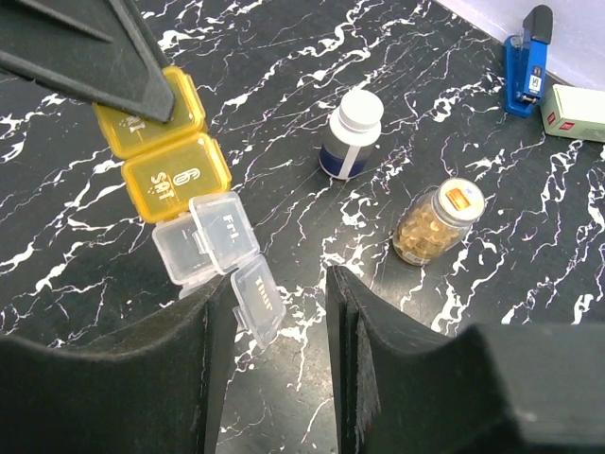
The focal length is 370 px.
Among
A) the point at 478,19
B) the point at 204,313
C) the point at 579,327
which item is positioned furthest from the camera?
the point at 478,19

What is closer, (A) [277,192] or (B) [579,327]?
(B) [579,327]

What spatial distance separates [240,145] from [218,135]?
0.086 ft

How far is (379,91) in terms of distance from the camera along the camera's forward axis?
46.3cm

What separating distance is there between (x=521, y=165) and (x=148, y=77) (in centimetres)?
44.0

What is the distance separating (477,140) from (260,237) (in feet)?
0.963

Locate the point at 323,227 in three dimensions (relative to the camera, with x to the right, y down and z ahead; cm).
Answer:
(2.1, -0.3, 37.5)

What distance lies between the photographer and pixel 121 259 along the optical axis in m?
0.335

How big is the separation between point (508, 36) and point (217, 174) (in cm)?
57.5

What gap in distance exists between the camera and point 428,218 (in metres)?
0.312

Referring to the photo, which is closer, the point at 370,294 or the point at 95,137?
the point at 370,294

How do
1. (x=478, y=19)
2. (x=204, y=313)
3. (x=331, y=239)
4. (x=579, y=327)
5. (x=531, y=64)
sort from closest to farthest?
(x=579, y=327) < (x=204, y=313) < (x=331, y=239) < (x=531, y=64) < (x=478, y=19)

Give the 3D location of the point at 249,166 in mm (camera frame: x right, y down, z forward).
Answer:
(-57, -67, 392)

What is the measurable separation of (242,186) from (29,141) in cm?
22.0

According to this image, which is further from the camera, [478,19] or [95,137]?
[478,19]

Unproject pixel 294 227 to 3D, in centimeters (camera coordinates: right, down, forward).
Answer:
(-0.9, -0.3, 37.1)

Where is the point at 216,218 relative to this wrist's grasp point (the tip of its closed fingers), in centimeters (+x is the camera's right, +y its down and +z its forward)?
(-2.6, -2.2, -0.1)

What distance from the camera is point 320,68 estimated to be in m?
0.466

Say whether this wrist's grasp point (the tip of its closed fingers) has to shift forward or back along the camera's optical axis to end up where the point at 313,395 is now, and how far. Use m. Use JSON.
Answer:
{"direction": "forward", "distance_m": 0.160}

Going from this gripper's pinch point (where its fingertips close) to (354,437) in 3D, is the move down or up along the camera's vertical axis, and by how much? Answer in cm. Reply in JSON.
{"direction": "down", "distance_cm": 3.1}

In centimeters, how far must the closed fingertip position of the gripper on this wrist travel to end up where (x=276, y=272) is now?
20.2

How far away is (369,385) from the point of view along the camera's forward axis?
0.066 meters

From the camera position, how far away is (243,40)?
1.535 feet

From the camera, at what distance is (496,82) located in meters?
0.499

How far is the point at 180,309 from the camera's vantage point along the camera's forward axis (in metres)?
0.095

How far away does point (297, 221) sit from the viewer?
14.70 inches

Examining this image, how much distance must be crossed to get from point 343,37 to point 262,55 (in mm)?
117
